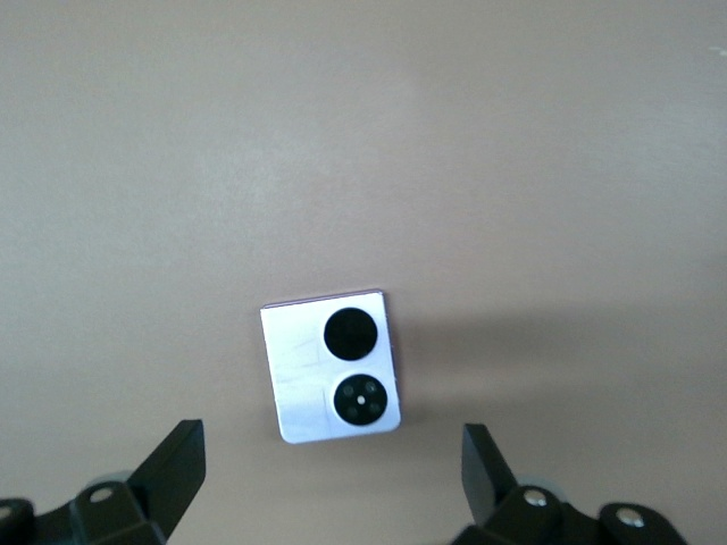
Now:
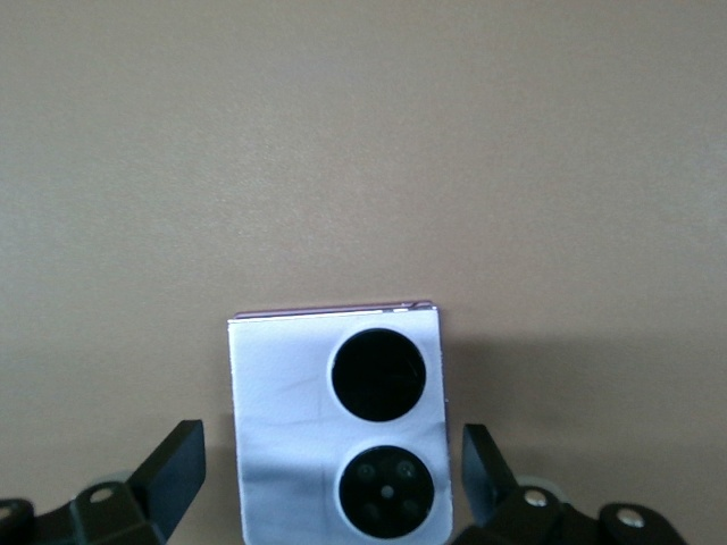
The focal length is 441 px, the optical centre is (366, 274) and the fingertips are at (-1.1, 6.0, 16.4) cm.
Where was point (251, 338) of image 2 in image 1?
[275, 319]
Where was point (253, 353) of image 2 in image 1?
[278, 327]
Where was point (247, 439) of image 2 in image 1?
[278, 377]
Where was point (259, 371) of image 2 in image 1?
[282, 338]
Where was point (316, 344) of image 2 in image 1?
[313, 319]
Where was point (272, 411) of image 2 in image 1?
[291, 360]
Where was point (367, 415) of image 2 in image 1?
[346, 357]
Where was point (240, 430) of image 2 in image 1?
[274, 373]
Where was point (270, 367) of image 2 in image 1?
[288, 335]
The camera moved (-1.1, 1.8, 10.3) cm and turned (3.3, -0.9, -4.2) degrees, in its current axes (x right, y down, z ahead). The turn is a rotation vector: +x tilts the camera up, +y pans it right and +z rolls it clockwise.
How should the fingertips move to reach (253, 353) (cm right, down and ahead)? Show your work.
Same point in image 1: (278, 327)
Lens distortion: small
Corrected for the turn = (278, 327) rotated by (-3.3, 0.9, 4.2) degrees = (280, 346)
Parallax in x = 280 - 253 = 27 px
Pixels from centre = 280 - 366 = -86 px
Depth = (focal length × move right - pixels from centre × move ahead) / parallax = (441 × (-1.1) - (-86) × 10.3) / 27 = (-485.1 - (-885.8)) / 27 = 400.7 / 27 = 14.8 cm
Right of the camera = (x - centre x) × depth / focal length = (253 - 366) × 14.8 / 441 = -3.8 cm
Down from the camera = (y - centre y) × depth / focal length = (353 - 274) × 14.8 / 441 = 2.7 cm
Offset = (right, down, depth) - fingertips = (-3.8, 2.7, 14.8) - (-1.1, 6.0, 16.4) = (-2.7, -3.3, -1.6) cm
Between the fingers? no
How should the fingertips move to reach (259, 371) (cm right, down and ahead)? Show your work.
Same point in image 1: (282, 338)
Lens distortion: small
Corrected for the turn = (282, 338) rotated by (-3.3, 0.9, 4.2) degrees = (283, 358)
Parallax in x = 283 - 259 = 24 px
Pixels from centre = 283 - 366 = -83 px
Depth = (focal length × move right - pixels from centre × move ahead) / parallax = (441 × (-1.1) - (-83) × 10.3) / 24 = (-485.1 - (-854.9)) / 24 = 369.8 / 24 = 15.4 cm
Right of the camera = (x - centre x) × depth / focal length = (259 - 366) × 15.4 / 441 = -3.7 cm
Down from the camera = (y - centre y) × depth / focal length = (371 - 274) × 15.4 / 441 = 3.4 cm
Offset = (right, down, depth) - fingertips = (-3.7, 3.4, 15.4) - (-1.1, 6.0, 16.4) = (-2.6, -2.6, -1.0) cm
Between the fingers? no
